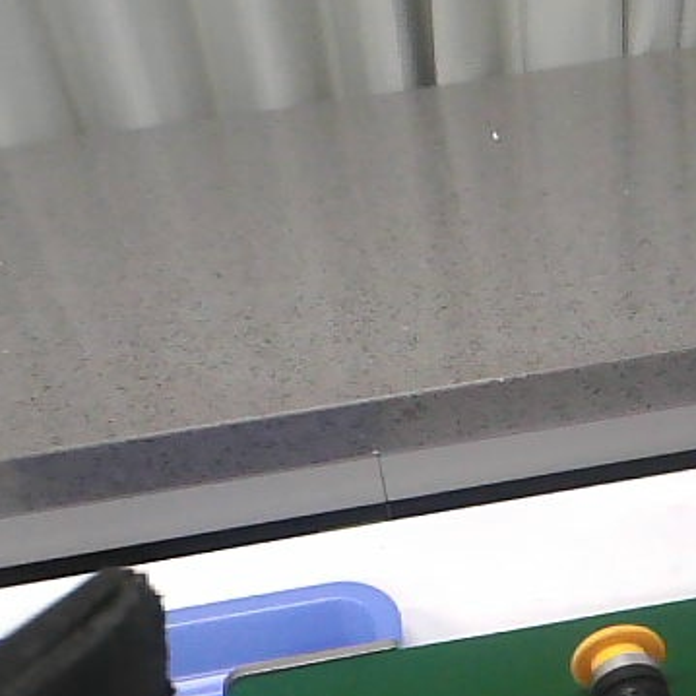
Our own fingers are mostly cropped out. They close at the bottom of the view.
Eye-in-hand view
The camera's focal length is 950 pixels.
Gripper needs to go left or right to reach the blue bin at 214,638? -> Left
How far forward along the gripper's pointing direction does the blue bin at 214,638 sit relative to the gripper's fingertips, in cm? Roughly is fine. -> Approximately 33cm
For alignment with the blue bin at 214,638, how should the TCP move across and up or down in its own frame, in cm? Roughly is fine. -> Left by 12cm, down by 22cm
